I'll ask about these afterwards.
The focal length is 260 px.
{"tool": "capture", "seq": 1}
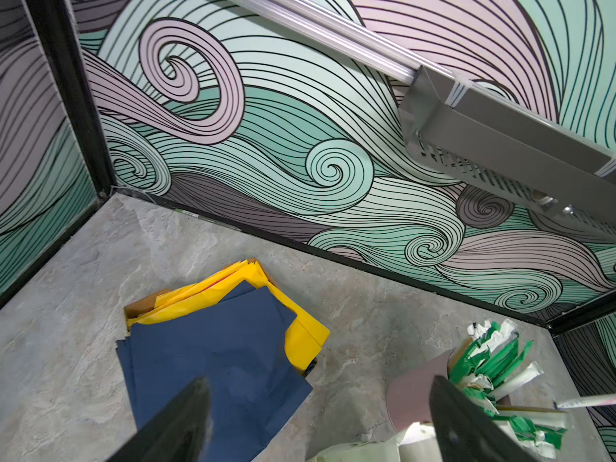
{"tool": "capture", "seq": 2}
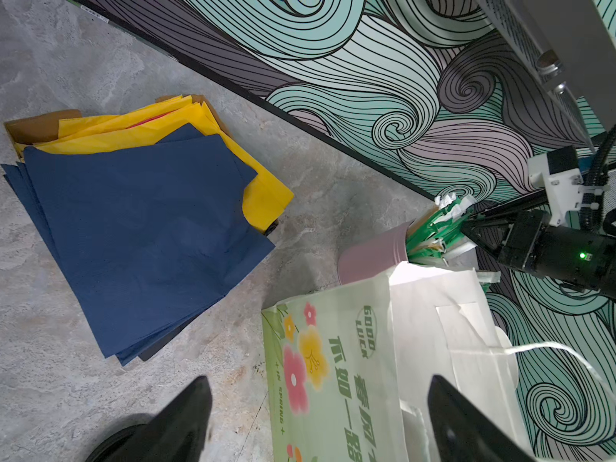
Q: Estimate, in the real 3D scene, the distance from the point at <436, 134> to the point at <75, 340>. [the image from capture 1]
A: Around 53.7 cm.
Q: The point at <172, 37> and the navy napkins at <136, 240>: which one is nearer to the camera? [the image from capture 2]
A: The navy napkins at <136, 240>.
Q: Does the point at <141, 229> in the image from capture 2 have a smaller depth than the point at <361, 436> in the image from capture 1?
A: Yes.
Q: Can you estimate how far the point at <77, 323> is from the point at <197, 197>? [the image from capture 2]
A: Around 17.7 cm.
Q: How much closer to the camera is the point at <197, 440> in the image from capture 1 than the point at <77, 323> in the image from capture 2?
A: 20.5 cm.
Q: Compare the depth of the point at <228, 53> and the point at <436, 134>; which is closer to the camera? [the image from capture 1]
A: The point at <436, 134>.
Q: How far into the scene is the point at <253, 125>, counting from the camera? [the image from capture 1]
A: Around 46.7 cm.
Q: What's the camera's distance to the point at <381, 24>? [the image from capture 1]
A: Around 34.4 cm.
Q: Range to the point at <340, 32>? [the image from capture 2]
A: Around 42.8 cm.
